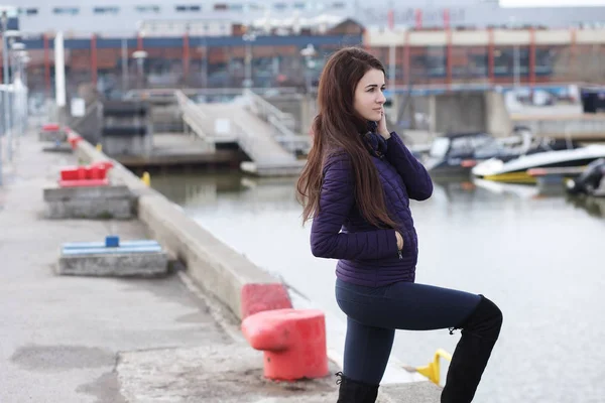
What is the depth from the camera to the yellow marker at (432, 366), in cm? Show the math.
Opposite edges: (445, 350), (426, 377)
Real size across the line of sight ≈ 27.6 cm
Apparent size = √((445 - 426)² + (377 - 350)²) = 33 px
Focal length ≈ 1140 px
Depth = focal length × real size / apparent size = 1140 × 27.6 / 33 = 953.5 cm
